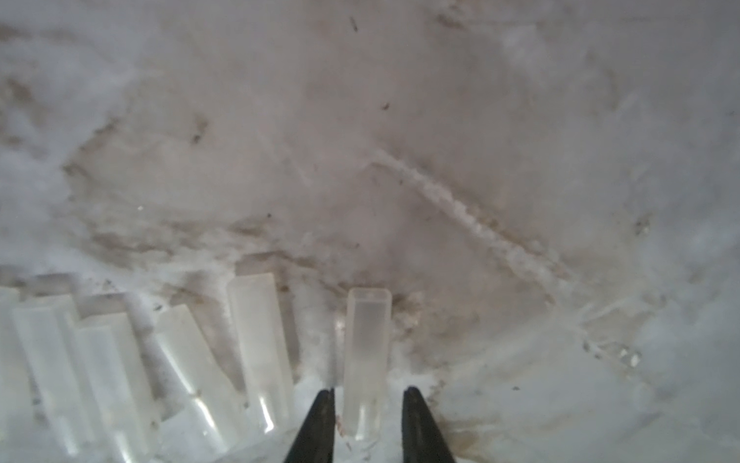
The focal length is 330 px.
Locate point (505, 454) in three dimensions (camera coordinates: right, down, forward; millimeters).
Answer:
(49, 75, 122)

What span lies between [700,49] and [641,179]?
0.029 metres

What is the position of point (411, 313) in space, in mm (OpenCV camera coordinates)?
(12, 22, 96)

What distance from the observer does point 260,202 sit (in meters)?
0.080

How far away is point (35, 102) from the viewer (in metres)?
0.068

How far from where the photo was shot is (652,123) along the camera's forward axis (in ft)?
0.260

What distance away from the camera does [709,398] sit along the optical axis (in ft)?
0.388

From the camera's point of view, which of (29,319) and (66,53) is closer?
(66,53)

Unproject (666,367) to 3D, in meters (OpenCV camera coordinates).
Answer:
(0.099, 0.042, 0.111)

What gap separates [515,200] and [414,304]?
0.124ft

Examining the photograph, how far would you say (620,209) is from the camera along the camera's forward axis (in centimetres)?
8.8

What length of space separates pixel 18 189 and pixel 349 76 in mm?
79

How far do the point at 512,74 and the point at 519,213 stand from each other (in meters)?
0.032

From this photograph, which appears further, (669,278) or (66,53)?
(669,278)

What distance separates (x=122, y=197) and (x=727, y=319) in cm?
17.7

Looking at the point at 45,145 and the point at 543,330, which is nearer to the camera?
the point at 45,145

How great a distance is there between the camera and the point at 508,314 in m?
0.098

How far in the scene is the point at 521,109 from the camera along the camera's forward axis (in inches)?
2.99

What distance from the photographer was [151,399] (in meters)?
0.100

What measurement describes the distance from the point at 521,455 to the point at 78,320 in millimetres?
148

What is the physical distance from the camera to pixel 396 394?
0.350 ft
